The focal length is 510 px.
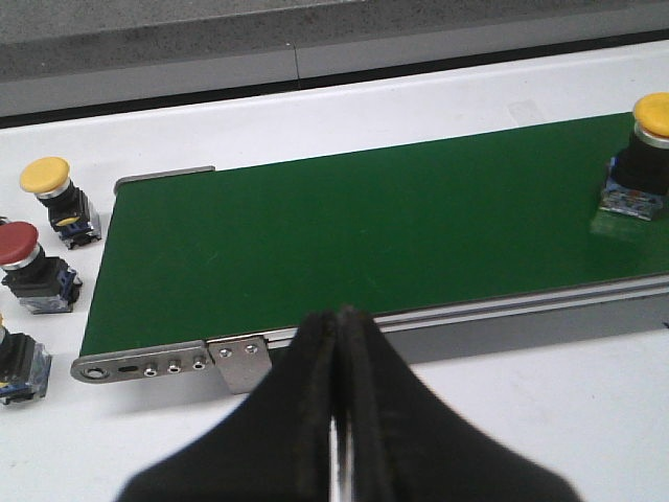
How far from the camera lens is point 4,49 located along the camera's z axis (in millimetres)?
505

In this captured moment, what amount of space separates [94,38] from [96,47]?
1.1 cm

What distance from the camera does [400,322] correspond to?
1.017 ft

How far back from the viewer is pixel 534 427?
0.32 m

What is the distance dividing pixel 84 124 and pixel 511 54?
48.3cm

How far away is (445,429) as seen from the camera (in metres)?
0.07

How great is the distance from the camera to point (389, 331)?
314 millimetres

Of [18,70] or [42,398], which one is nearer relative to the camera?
[42,398]

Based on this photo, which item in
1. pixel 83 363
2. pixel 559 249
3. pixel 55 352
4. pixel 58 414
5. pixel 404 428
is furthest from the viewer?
pixel 55 352

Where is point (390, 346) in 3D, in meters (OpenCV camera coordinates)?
(0.010, 0.022, 0.093)

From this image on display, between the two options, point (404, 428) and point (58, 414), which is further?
point (58, 414)

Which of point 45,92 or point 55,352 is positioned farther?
point 45,92

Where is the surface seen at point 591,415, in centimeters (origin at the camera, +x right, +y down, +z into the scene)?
(16.1, 11.8, 32.6)

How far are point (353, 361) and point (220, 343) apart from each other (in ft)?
0.76

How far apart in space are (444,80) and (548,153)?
0.22 metres

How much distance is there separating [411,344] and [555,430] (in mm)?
104

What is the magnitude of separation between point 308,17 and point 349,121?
0.360 ft

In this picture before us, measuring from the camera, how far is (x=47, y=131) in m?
0.56

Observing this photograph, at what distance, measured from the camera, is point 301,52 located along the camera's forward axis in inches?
21.68

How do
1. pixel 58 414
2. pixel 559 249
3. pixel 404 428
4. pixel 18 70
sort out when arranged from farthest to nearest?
pixel 18 70 → pixel 58 414 → pixel 559 249 → pixel 404 428

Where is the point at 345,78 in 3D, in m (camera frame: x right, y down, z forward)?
(0.011, -0.169, 0.584)

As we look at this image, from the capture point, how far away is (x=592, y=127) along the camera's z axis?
1.311 ft

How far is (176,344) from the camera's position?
302 mm
